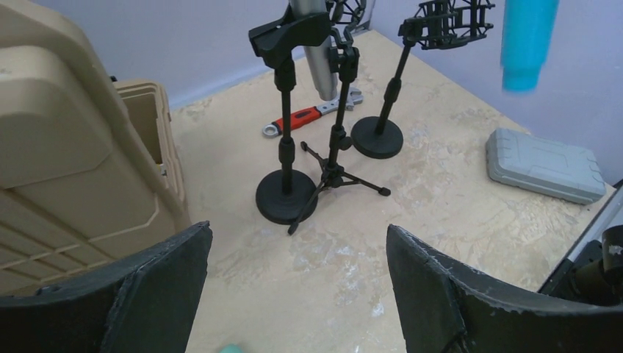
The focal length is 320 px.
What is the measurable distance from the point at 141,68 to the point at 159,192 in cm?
45.1

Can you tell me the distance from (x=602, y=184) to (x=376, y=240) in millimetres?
435

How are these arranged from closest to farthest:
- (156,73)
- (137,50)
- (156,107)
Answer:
1. (156,107)
2. (137,50)
3. (156,73)

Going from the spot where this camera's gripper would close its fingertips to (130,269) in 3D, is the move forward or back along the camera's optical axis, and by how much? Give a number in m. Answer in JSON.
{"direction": "back", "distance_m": 0.061}

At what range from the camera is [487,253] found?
20.81 inches

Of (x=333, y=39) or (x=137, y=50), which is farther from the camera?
(x=137, y=50)

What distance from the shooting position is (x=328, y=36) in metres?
0.336

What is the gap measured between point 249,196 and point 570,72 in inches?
26.51

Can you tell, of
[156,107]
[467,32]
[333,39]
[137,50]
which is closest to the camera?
[333,39]

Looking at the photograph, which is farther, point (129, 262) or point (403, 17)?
point (403, 17)

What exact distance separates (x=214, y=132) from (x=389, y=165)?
0.360 meters

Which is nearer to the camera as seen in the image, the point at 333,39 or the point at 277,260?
the point at 333,39

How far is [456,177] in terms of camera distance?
62.0 centimetres

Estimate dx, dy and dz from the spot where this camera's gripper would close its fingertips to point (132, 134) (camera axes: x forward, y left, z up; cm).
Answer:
(5.7, 11.2, 5.4)

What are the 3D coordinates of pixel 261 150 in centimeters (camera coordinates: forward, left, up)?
(62.5, 10.8, 5.7)

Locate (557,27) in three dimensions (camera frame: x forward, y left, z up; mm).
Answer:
(603, -466, 293)

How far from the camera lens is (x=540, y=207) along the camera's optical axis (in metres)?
0.592

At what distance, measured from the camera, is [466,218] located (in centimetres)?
56.6

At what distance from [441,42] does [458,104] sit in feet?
1.272

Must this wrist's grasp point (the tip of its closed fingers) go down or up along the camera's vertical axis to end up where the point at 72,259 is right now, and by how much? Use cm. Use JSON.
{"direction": "down", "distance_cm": 4.1}

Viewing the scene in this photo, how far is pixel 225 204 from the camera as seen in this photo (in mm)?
547

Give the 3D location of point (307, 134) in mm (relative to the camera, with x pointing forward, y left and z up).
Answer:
(657, 18, 92)

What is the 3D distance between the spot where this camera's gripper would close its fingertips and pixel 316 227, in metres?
0.390

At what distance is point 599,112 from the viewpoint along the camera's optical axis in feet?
2.022

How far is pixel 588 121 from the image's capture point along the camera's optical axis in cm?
63.8

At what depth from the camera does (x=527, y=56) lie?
0.767 feet

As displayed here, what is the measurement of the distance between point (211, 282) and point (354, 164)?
1.086ft
